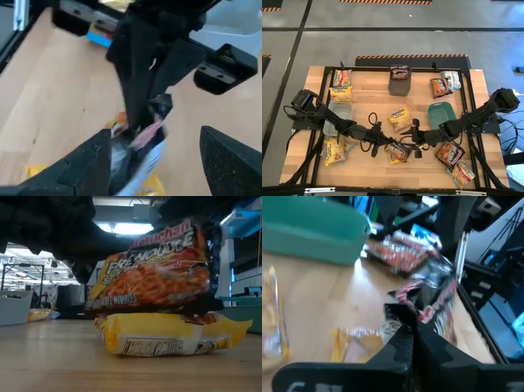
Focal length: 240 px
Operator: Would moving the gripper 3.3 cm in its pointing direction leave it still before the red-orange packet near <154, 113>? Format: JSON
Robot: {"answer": true}
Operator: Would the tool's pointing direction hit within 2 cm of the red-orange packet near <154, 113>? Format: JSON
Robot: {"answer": true}
